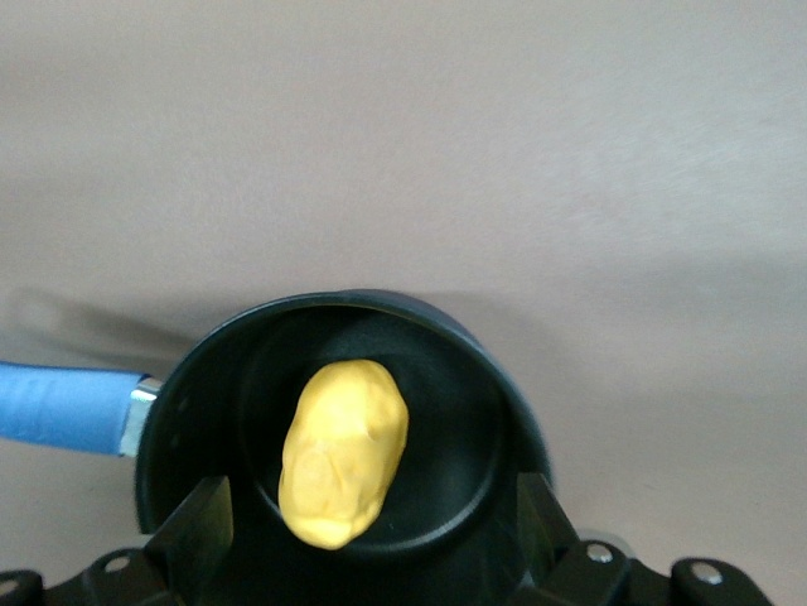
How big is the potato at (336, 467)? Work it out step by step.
True size: about 8.9 cm
Edges: (311, 543), (372, 361)
Size in pixels = sqrt((372 - 311)^2 + (543 - 361)^2) = 192 px
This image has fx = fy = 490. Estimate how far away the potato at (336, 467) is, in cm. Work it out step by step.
Depth = focal length * true size / size in pixels = 490 * 8.9 / 192 = 22.7 cm
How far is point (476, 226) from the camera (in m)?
0.260
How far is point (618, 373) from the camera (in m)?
0.264
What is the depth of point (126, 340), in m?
0.282
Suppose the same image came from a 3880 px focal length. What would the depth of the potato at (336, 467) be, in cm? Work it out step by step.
Depth = focal length * true size / size in pixels = 3880 * 8.9 / 192 = 179.9 cm
